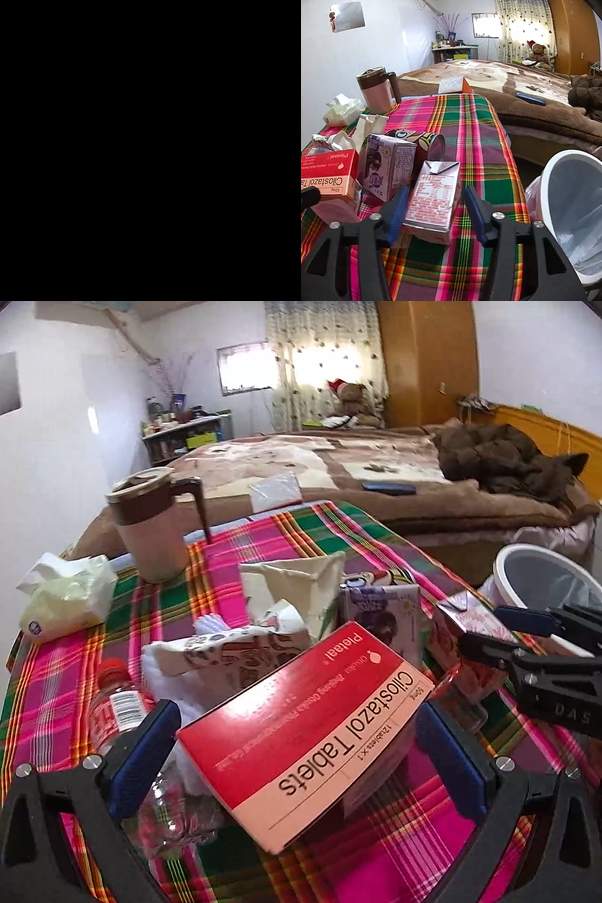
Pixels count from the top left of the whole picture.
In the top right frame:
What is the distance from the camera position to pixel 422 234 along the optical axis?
0.101 m

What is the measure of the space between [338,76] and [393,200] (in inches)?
56.96

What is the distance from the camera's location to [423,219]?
3.76 inches

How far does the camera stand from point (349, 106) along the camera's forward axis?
33.6 cm

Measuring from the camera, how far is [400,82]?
0.734 meters

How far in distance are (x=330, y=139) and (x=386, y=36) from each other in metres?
1.822

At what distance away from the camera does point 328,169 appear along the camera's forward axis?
0.108m

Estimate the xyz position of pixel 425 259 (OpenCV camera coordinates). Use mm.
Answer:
(-22, 106, 109)

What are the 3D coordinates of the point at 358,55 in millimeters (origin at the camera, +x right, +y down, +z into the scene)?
(-896, -982, 977)

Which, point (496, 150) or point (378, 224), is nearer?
point (378, 224)

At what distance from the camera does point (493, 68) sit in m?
1.074

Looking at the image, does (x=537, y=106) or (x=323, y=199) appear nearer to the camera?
(x=323, y=199)

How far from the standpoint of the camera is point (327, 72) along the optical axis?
2.450 ft

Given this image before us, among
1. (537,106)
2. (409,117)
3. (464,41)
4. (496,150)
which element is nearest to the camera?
(496,150)

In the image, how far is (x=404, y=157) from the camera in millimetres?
143

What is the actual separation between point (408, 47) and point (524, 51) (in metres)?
1.861

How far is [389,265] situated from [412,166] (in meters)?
0.116
